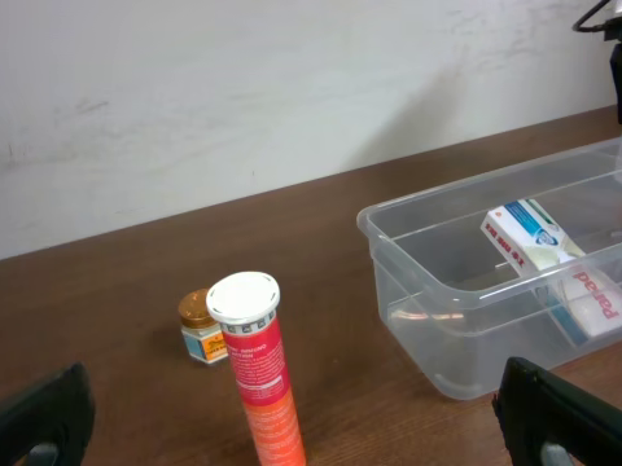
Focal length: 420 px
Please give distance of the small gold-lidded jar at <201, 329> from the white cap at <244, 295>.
The distance from the small gold-lidded jar at <201, 329> to the white cap at <244, 295> is 16.4 cm.
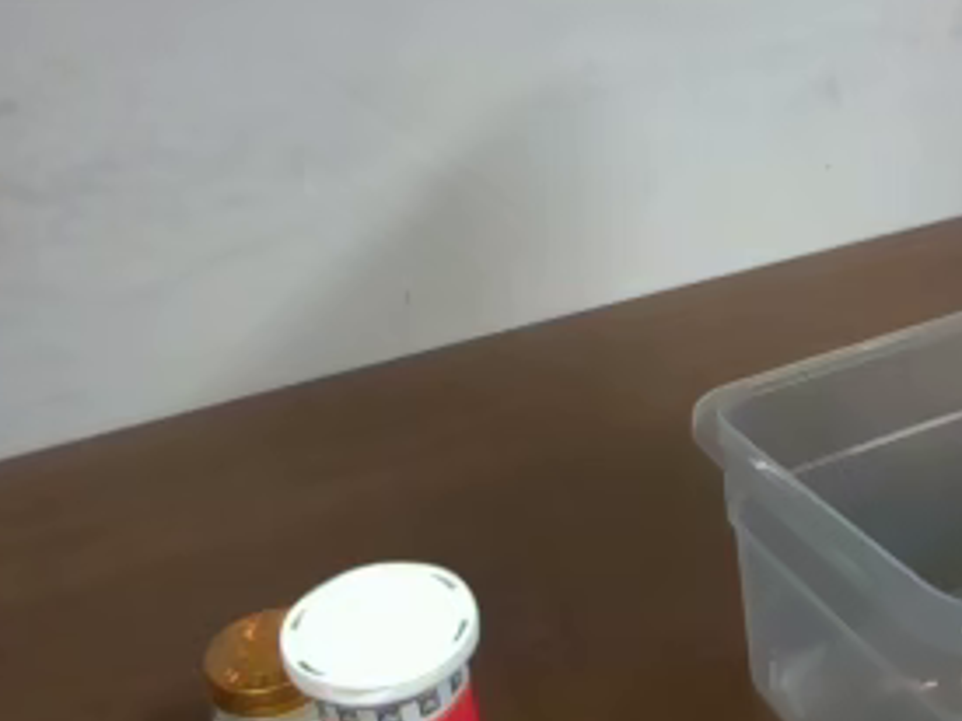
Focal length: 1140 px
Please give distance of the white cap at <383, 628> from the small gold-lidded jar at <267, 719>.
The distance from the white cap at <383, 628> to the small gold-lidded jar at <267, 719> is 16.4 cm.
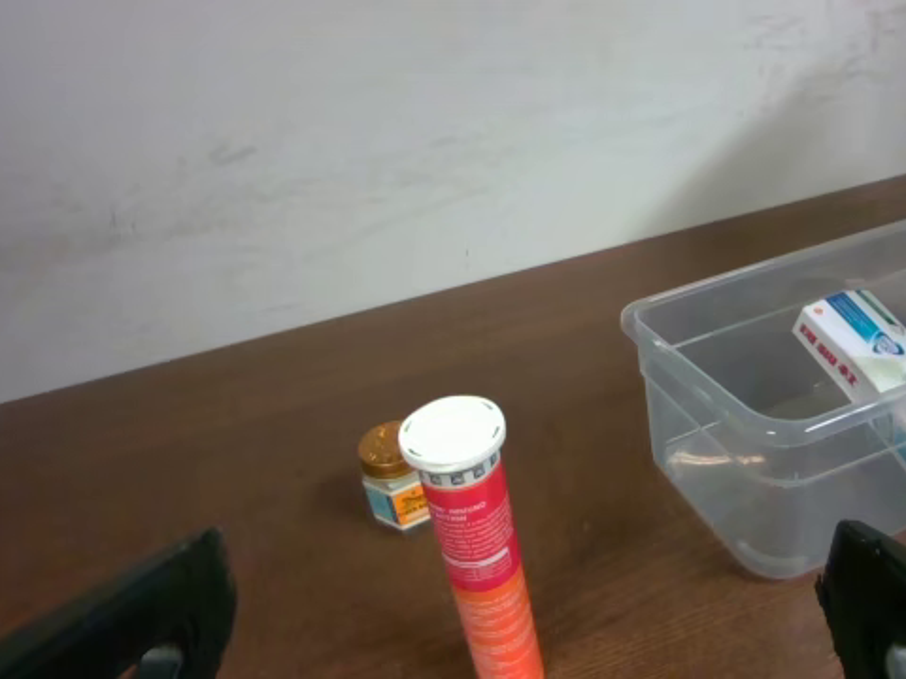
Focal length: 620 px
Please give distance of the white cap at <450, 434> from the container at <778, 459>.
The distance from the white cap at <450, 434> to the container at <778, 459> is 13.8 cm.
